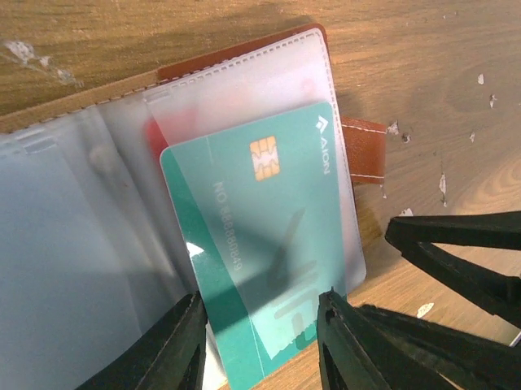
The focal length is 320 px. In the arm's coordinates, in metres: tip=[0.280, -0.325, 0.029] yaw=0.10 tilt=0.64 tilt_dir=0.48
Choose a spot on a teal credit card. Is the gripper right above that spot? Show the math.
Teal credit card: at (254, 186)
Where the gripper would land: (256, 308)
Gap right in the image ≈ -0.001 m
Gap up in the image ≈ 0.038 m
Image right, in the arm's axes = (cos(yaw), sin(yaw)) = (cos(0.10), sin(0.10)) = (0.995, 0.100)
Image up, in the arm's axes = (-sin(yaw), cos(yaw)) = (-0.100, 0.995)
Move = gap right × image right + gap up × image up = -0.001 × (0.995, 0.100) + 0.038 × (-0.100, 0.995) = (-0.005, 0.038) m
Target = tip + move = (0.280, -0.325) + (-0.005, 0.038) = (0.275, -0.287) m
Distance to move = √((-0.005)² + 0.038²) = 0.038 m
Lined up (within 0.02 m)? 0.038 ≥ 0.02, so no
